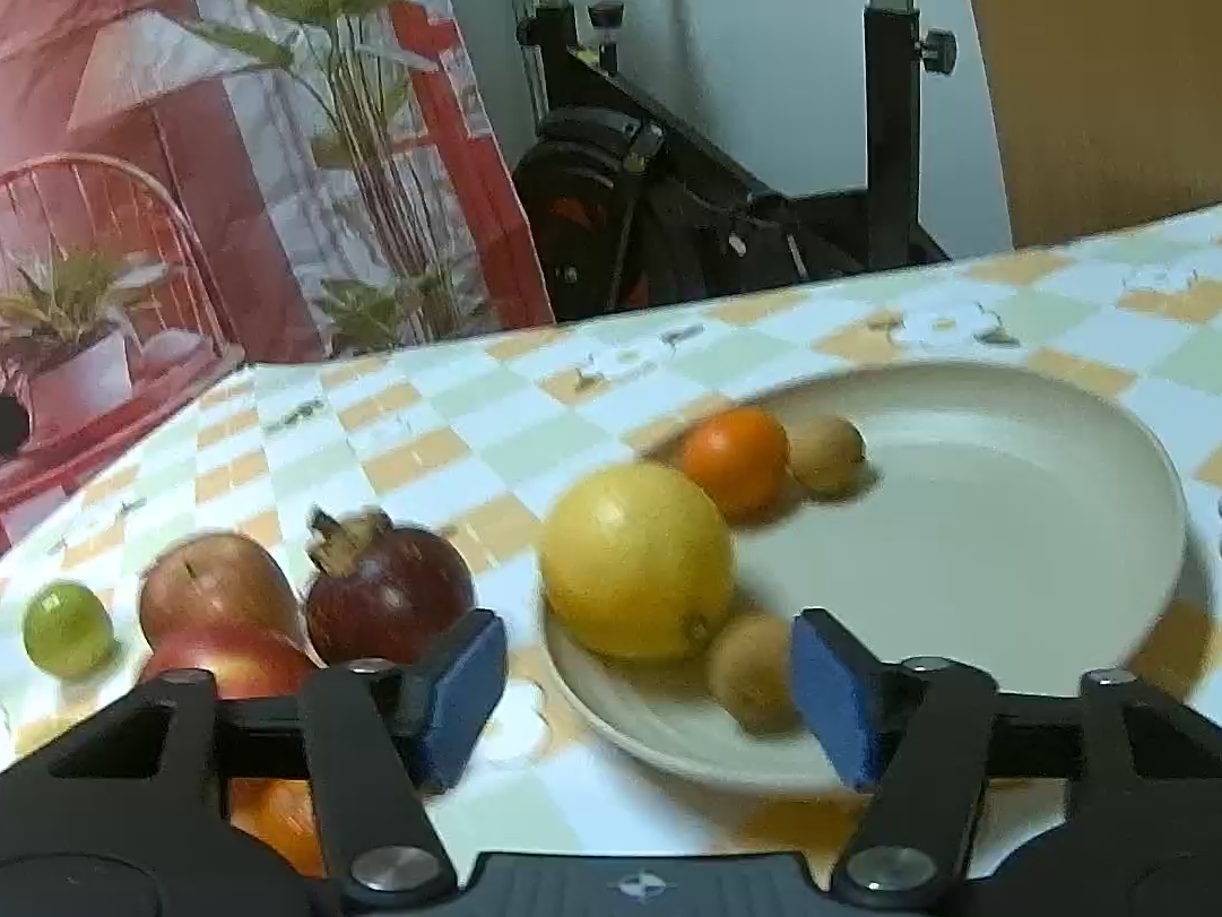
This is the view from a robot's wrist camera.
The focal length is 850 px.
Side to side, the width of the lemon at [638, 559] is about 54 mm.
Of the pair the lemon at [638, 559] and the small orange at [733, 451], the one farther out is the small orange.
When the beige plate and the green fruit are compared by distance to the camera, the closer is the beige plate.
